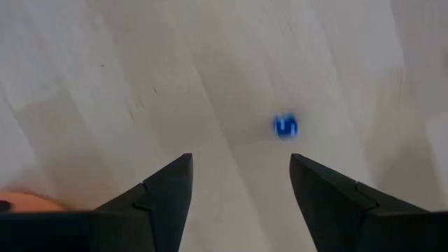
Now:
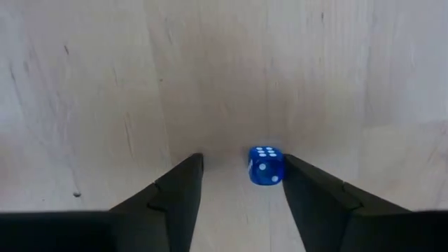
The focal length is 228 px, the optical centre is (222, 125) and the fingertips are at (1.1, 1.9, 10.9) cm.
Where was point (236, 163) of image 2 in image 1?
[267, 130]
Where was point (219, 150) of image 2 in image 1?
[254, 123]
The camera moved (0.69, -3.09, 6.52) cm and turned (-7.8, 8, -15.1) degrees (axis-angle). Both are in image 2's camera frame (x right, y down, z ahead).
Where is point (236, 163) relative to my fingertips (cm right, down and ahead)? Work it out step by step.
Match in image 1: (267, 130)
Lens distortion: small
Corrected for the turn = (267, 130) rotated by (7.8, -8, 15.1) degrees = (236, 107)
Disparity in y = 107 - 163 = -56 px
Pixels from centre = 107 - 125 = -18 px
Depth = (focal length * move down - pixels from centre * move ahead) / disparity = (228 * (-3.09) - (-18) * 6.52) / (-56) = (-704.52 - (-117.36)) / (-56) = -587.16 / (-56) = 10.5 cm
Right of the camera = (x - centre x) * depth / focal length = (236 - 222) * 10.5 / 228 = 0.6 cm
Down from the camera = (y - centre y) * depth / focal length = (163 - 125) * 10.5 / 228 = 1.8 cm
From the fingertips = (right, down, depth) - fingertips = (0.6, 1.8, 10.5) - (1.1, 1.9, 10.9) = (-0.5, -0.1, -0.4) cm
Would the fingertips close on that exact spot? yes
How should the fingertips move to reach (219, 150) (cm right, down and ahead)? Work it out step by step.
Match in image 1: (254, 123)
Lens distortion: small
Corrected for the turn = (254, 123) rotated by (7.8, -8, 15.1) degrees = (226, 96)
Disparity in y = 96 - 150 = -54 px
Pixels from centre = 96 - 125 = -29 px
Depth = (focal length * move down - pixels from centre * move ahead) / disparity = (228 * (-3.09) - (-29) * 6.52) / (-54) = (-704.52 - (-189.08)) / (-54) = -515.44 / (-54) = 9.5 cm
Right of the camera = (x - centre x) * depth / focal length = (219 - 222) * 9.5 / 228 = -0.1 cm
Down from the camera = (y - centre y) * depth / focal length = (150 - 125) * 9.5 / 228 = 1.0 cm
From the fingertips = (right, down, depth) - fingertips = (-0.1, 1.0, 9.5) - (1.1, 1.9, 10.9) = (-1.2, -0.9, -1.4) cm
Would the fingertips close on that exact spot? maybe
